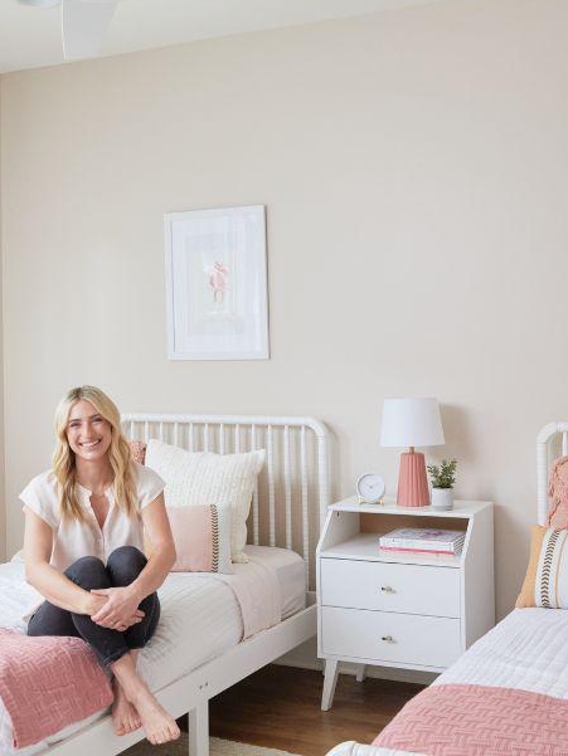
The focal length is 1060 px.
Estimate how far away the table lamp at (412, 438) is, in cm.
380.3
